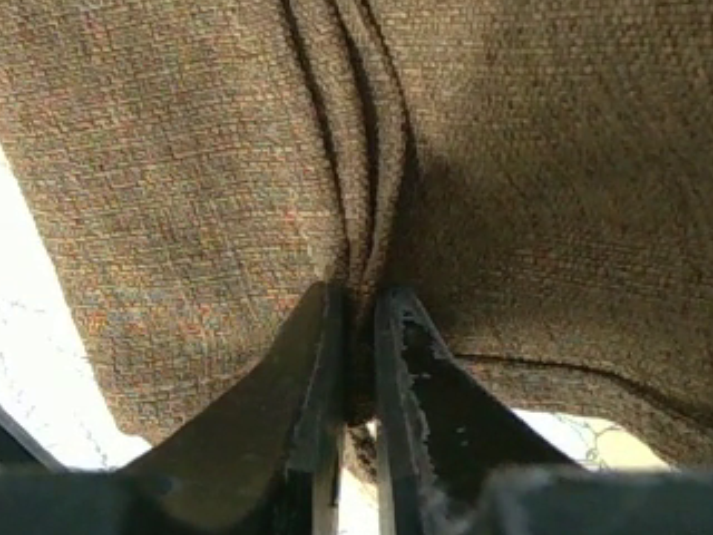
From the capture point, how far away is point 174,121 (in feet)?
0.479

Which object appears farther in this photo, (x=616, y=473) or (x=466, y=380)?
(x=466, y=380)

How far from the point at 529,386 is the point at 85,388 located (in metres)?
0.150

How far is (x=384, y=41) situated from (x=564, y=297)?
0.041 meters

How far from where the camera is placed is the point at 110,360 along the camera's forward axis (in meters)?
0.179

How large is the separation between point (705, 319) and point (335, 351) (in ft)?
0.145

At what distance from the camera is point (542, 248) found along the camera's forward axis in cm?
12.4

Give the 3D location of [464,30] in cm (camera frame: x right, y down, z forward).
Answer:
(1.3, -2.8, 11.2)

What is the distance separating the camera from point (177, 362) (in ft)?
0.560

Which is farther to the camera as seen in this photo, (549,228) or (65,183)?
(65,183)

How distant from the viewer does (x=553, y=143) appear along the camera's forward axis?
4.46 inches

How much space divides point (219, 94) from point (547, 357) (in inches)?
2.36

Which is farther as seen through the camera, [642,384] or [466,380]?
[642,384]

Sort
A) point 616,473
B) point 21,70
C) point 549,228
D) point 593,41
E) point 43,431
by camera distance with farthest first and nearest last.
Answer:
point 43,431, point 21,70, point 549,228, point 593,41, point 616,473

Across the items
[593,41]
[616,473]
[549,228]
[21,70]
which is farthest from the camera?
[21,70]

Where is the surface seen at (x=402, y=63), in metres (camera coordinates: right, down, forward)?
(0.006, -0.026, 0.123)

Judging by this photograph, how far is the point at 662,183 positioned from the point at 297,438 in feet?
0.161

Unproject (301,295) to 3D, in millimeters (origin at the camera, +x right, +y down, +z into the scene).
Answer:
(-8, 4, 148)

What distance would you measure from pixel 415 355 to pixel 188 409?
0.075 metres

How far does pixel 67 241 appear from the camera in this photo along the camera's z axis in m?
0.171

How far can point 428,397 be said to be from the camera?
0.098 meters

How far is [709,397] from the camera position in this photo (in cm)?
11.7

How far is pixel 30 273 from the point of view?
24.0cm
